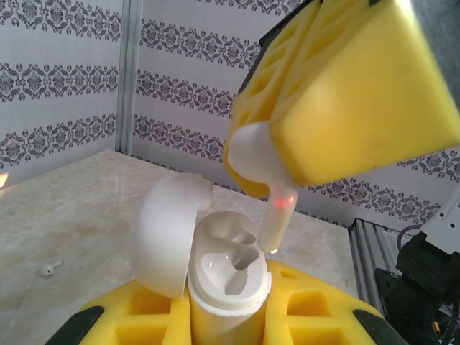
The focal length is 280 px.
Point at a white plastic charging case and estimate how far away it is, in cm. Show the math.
Pixel: (231, 278)
Opposite edges: (136, 225), (263, 253)
Apparent span = sqrt((263 - 136)^2 + (253 - 225)^2) = 130 px
True span: about 3.4 cm
Distance from the camera = focal length * true span / apparent span = 280 * 3.4 / 130 = 7.3 cm
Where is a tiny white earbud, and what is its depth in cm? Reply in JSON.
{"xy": [47, 271], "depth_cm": 39.8}
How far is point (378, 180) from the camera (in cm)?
71.1
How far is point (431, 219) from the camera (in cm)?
40.6
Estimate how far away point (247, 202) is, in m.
0.721
